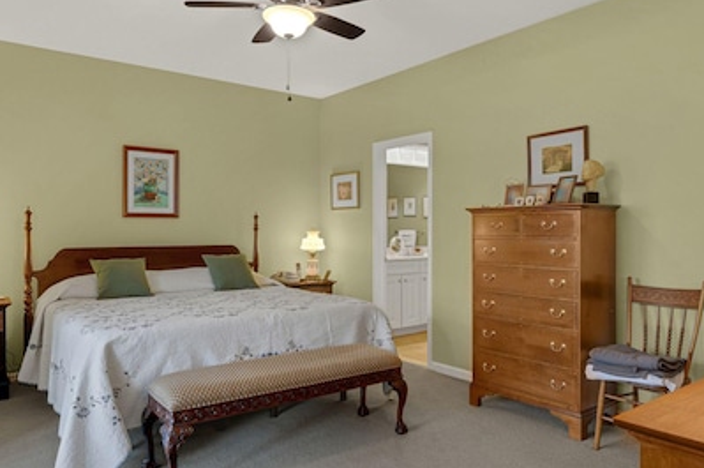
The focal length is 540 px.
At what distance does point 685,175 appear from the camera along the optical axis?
333cm

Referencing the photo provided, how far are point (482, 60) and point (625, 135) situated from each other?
143 centimetres

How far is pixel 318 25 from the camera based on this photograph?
133 inches

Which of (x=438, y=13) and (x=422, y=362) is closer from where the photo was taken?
(x=438, y=13)

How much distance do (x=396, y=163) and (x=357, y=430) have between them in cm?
421

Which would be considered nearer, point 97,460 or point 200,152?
point 97,460

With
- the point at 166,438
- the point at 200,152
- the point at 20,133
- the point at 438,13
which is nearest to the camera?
the point at 166,438

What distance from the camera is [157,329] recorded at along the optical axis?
3.13 metres

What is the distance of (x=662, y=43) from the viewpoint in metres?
3.41

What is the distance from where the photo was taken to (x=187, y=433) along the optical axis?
107 inches

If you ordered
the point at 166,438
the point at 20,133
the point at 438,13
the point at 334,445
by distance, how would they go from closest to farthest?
the point at 166,438
the point at 334,445
the point at 438,13
the point at 20,133

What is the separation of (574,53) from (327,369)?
2.83 meters

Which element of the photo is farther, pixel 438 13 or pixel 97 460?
pixel 438 13

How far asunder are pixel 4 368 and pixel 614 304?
4544 millimetres

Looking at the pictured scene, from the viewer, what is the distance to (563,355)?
345 cm

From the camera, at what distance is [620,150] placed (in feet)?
12.0

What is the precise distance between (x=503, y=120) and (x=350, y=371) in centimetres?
243

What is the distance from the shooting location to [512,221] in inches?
147

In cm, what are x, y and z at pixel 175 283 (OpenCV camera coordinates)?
(-157, 44, 490)

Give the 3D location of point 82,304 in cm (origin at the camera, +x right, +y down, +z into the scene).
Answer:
(-200, 52, 410)

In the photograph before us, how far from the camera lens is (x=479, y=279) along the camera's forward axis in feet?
13.1

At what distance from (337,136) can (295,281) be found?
176cm

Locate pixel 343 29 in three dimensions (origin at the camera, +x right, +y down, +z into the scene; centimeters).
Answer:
(-5, -129, 340)
